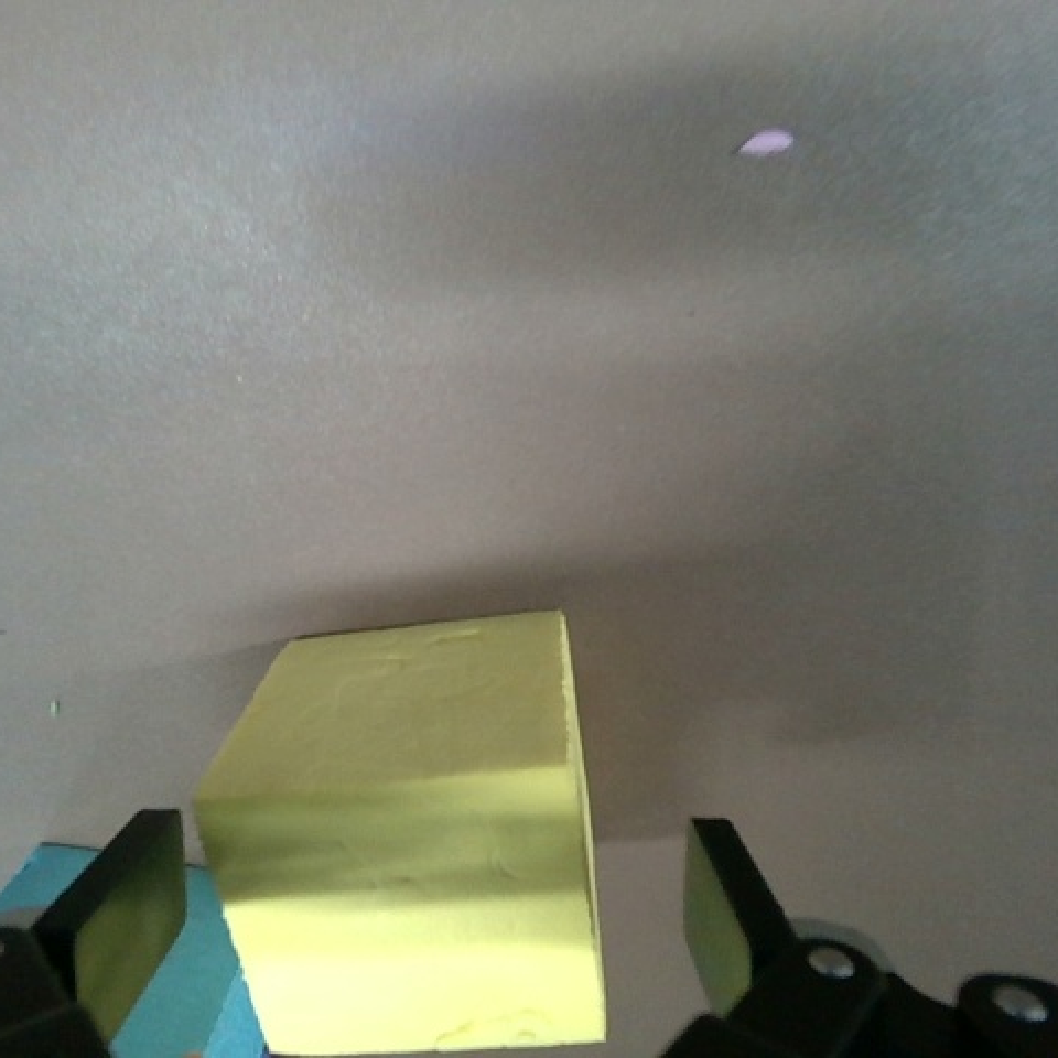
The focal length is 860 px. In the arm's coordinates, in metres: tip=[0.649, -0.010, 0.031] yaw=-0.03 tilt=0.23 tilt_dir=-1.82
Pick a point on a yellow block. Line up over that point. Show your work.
Yellow block: at (419, 882)
Spot straight below the gripper: (436, 861)
Error right in the image ≈ 0.001 m
Error up in the image ≈ 0.012 m (measured in the arm's xy plane; from this camera angle, the point appears below the landing spot)
Image right, in the arm's axes = (cos(yaw), sin(yaw)) = (cos(-0.03), sin(-0.03)) = (1.000, -0.030)
Image up, in the arm's axes = (-sin(yaw), cos(yaw)) = (0.030, 1.000)
Move = error right * image right + error up * image up = 0.001 * (1.000, -0.030) + 0.012 * (0.030, 1.000) = (0.001, 0.012) m
Target = tip + move = (0.649, -0.010) + (0.001, 0.012) = (0.650, 0.002) m
Length of the move = sqrt(0.001^2 + 0.012^2) = 0.012 m
Lined up before moving (within 0.02 m)? 0.012 < 0.02, so yes
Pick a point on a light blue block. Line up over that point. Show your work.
Light blue block: at (188, 984)
Spot straight below the gripper: (436, 861)
Error right in the image ≈ -0.057 m
Error up in the image ≈ -0.041 m
Image right, in the arm's axes = (cos(yaw), sin(yaw)) = (cos(-0.03), sin(-0.03)) = (1.000, -0.030)
Image up, in the arm's axes = (-sin(yaw), cos(yaw)) = (0.030, 1.000)
Move = error right * image right + error up * image up = -0.057 * (1.000, -0.030) + (-0.041) * (0.030, 1.000) = (-0.058, -0.039) m
Target = tip + move = (0.649, -0.010) + (-0.058, -0.039) = (0.591, -0.049) m
Length of the move = sqrt((-0.058)^2 + (-0.039)^2) = 0.070 m
Lined up before moving (within 0.02 m)? 0.070 >= 0.02, so no
